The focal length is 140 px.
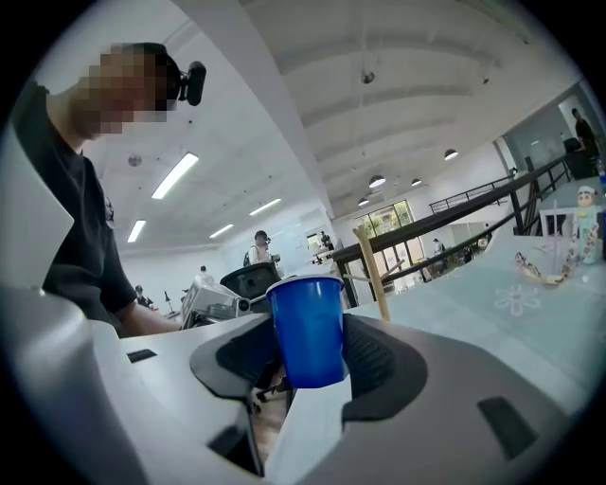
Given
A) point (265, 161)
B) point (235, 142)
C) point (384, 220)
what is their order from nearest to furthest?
point (235, 142)
point (265, 161)
point (384, 220)

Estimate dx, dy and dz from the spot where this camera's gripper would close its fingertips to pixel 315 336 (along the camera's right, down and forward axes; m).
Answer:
(0.012, 0.008, -0.023)

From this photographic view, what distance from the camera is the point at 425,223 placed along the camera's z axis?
655mm

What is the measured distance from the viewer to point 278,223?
18.009 feet

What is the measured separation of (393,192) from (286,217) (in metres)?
5.301

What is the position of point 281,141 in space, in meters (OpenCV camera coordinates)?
(-0.630, -2.489, 3.047)

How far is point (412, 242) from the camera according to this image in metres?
5.478

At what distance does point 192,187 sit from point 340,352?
4.682 meters

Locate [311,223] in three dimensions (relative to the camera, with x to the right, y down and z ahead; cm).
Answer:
(18.0, -76.3, 544.9)

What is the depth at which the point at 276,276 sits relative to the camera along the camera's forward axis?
771 mm

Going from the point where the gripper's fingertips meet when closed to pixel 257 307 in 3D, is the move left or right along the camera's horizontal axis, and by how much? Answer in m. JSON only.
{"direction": "left", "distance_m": 0.240}

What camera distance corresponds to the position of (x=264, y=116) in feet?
7.259

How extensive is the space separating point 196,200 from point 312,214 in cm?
408.3

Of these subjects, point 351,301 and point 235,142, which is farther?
point 235,142

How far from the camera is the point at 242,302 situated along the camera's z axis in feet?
0.681

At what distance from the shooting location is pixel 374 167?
205.46 inches

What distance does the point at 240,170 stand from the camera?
11.395 ft

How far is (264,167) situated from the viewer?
3.740 m

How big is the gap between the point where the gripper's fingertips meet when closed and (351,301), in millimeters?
778

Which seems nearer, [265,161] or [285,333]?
[285,333]

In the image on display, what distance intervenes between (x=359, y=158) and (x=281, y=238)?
411.8cm

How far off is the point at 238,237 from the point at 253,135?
4.206 m

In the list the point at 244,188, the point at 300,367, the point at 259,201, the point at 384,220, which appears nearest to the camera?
the point at 300,367

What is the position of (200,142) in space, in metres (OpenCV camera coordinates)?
(-2.135, -2.002, 2.094)

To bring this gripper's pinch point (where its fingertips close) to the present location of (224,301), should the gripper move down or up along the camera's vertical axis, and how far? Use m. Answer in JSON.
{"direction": "down", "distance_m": 0.038}

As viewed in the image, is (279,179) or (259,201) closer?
(279,179)

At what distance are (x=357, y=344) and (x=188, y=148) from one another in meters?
3.695
